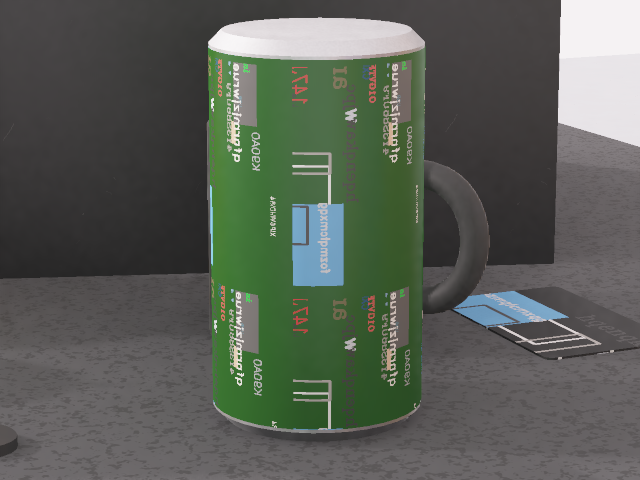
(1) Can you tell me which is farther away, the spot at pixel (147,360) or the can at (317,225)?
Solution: the spot at pixel (147,360)
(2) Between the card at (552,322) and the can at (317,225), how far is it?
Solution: approximately 17.4 cm
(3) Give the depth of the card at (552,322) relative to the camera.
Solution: approximately 71.5 cm
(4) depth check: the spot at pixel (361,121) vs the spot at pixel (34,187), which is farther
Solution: the spot at pixel (34,187)
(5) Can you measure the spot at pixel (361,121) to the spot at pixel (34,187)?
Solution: approximately 24.7 cm
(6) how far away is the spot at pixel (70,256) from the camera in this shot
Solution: approximately 78.4 cm
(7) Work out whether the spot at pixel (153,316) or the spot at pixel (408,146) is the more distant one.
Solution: the spot at pixel (153,316)
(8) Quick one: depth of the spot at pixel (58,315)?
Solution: approximately 72.9 cm
